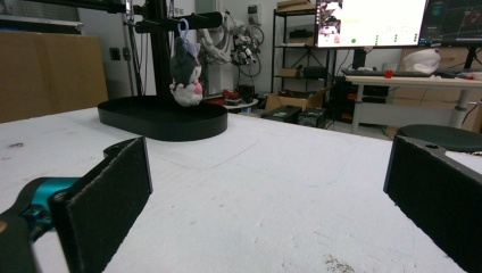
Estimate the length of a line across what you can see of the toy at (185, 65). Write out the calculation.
Physical size ≈ 15.6 cm
Edges: (185, 21), (185, 106)
Size in pixels = 106 - 21 = 85 px
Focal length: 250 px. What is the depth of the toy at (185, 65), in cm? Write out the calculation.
Depth = focal length · physical size / size in pixels = 250 · 15.6 / 85 = 45.9 cm
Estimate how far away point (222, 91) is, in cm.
309.4
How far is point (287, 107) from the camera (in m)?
1.905
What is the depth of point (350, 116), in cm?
270.4
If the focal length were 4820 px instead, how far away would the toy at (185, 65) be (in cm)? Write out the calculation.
Depth = focal length · physical size / size in pixels = 4820 · 15.6 / 85 = 884.6 cm
